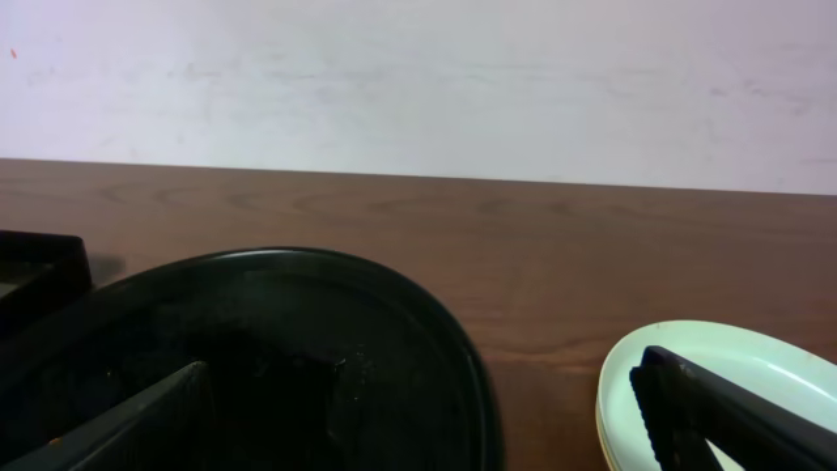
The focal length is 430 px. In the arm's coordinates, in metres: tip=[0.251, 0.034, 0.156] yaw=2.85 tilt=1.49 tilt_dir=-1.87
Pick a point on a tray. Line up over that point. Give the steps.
Tray: pixel (438, 321)
Going straight down, the gripper lands: below the image
Offset right in the image ≈ 0.018 m
Offset up in the image ≈ 0.203 m
Image right, in the arm's axes = (cos(yaw), sin(yaw)) = (cos(2.85), sin(2.85)) = (-0.958, 0.287)
Image up, in the arm's axes = (-sin(yaw), cos(yaw)) = (-0.287, -0.958)
Move = offset right × image right + offset up × image up = 0.018 × (-0.958, 0.287) + 0.203 × (-0.287, -0.958) = (-0.076, -0.189) m
Goal = tip + move = (0.251, 0.034) + (-0.076, -0.189) = (0.175, -0.155) m
Distance to move = √((-0.076)² + (-0.189)²) = 0.204 m
Lined up before moving (within 0.02 m)? 0.204 ≥ 0.02, so no
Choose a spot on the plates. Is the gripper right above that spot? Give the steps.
Plates: pixel (746, 360)
Going straight down, the gripper lands: below the image
Offset right in the image ≈ 0.227 m
Offset up in the image ≈ 0.147 m
Image right, in the arm's axes = (cos(yaw), sin(yaw)) = (cos(2.85), sin(2.85)) = (-0.958, 0.287)
Image up, in the arm's axes = (-sin(yaw), cos(yaw)) = (-0.287, -0.958)
Move = offset right × image right + offset up × image up = 0.227 × (-0.958, 0.287) + 0.147 × (-0.287, -0.958) = (-0.260, -0.076) m
Goal = tip + move = (0.251, 0.034) + (-0.260, -0.076) = (-0.009, -0.042) m
Distance to move = √((-0.260)² + (-0.076)²) = 0.271 m
Lined up (within 0.02 m)? 0.271 ≥ 0.02, so no
